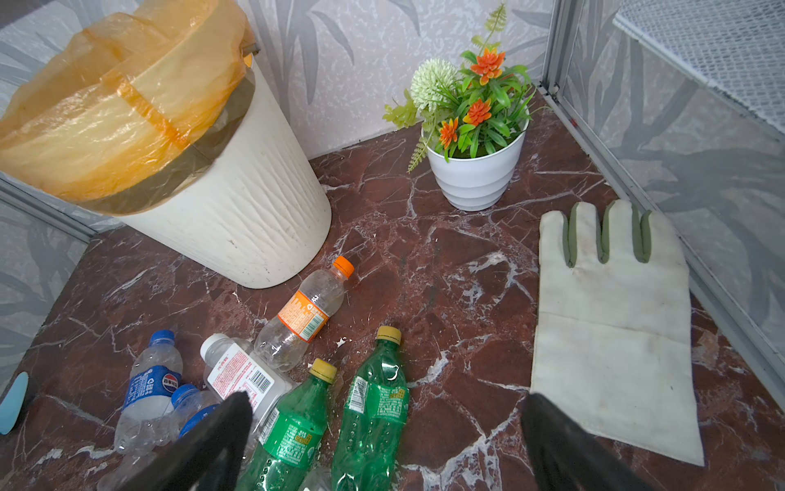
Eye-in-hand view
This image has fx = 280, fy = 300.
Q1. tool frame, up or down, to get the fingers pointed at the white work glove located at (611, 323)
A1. down

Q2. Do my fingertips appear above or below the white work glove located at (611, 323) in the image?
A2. below

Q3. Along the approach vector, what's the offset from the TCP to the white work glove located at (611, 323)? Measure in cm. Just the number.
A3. 16.1

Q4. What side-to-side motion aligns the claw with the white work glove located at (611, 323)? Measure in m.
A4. 0.244 right

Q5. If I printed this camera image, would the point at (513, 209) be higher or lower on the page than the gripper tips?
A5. higher

